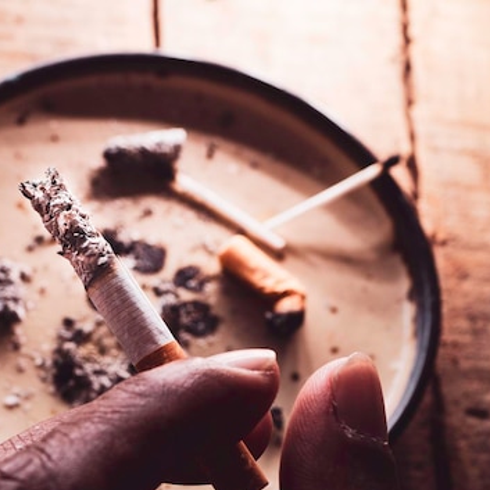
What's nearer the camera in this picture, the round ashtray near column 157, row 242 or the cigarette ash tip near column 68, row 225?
the cigarette ash tip

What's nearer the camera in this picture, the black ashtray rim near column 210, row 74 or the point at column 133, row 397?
the point at column 133, row 397

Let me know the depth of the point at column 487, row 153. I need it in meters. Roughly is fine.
0.27 meters

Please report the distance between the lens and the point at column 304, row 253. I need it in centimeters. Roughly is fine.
24 centimeters

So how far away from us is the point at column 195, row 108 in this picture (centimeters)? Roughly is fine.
25 centimeters

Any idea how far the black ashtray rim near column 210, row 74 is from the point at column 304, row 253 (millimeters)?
43 millimeters

